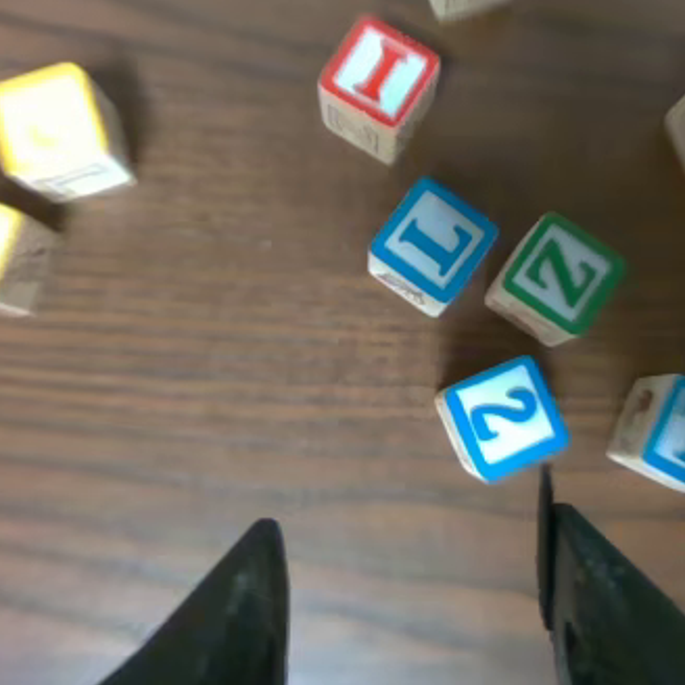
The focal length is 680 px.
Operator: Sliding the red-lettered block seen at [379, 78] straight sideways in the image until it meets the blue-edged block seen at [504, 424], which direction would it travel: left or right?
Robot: Right.
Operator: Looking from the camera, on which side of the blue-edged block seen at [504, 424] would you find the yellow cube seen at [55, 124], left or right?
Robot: Left.
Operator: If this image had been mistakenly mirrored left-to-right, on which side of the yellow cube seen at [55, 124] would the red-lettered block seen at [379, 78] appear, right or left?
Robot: Left.
